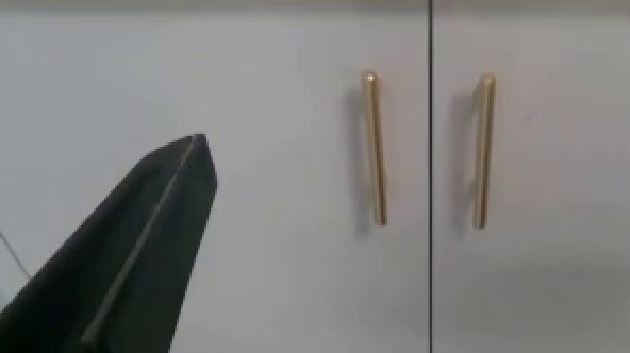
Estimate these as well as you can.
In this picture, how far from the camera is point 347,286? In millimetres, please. around 629 mm
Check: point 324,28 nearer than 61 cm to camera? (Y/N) Y
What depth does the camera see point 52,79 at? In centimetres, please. around 50.3 cm
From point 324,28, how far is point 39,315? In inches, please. around 14.6 in
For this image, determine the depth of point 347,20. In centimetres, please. around 43.6 cm
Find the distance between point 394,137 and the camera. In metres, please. around 0.500 m
